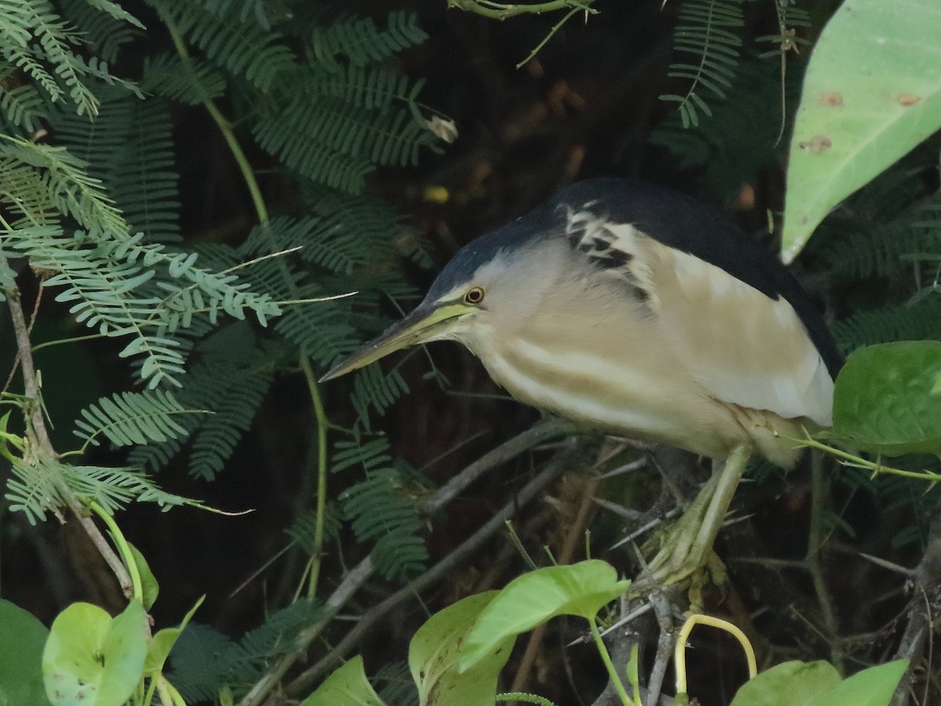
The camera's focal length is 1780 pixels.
What is the depth value of the bird in centimetres?
Answer: 67.1
